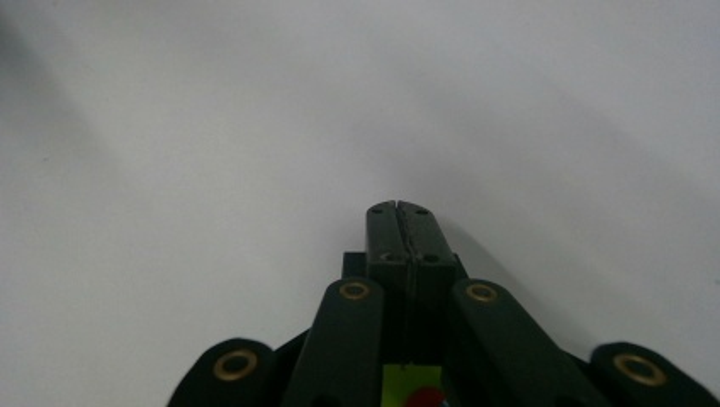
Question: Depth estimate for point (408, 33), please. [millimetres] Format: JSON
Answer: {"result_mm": 140}

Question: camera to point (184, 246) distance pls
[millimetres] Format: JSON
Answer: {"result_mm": 123}

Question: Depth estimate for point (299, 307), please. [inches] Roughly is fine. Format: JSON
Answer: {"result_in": 4}

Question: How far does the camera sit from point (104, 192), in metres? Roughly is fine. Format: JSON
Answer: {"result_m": 0.13}

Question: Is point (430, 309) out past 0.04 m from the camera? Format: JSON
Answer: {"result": true}

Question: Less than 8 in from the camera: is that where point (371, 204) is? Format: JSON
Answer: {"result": true}

